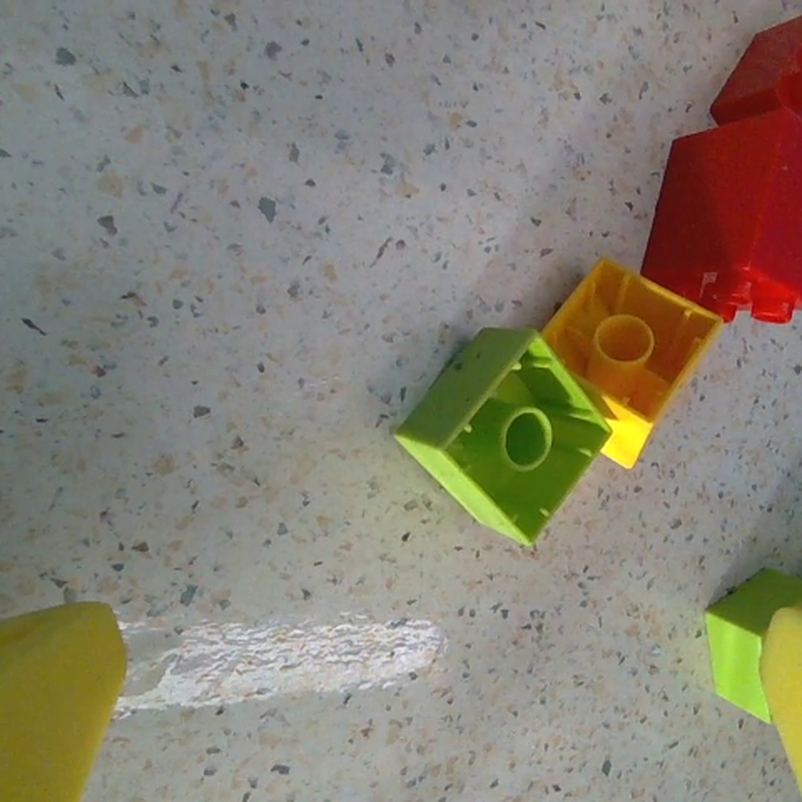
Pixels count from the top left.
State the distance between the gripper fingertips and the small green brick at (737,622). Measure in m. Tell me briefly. 0.138 m in a straight line.
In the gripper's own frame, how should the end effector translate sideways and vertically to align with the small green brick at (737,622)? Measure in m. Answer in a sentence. You'd move 0.089 m to the right and 0.074 m down.
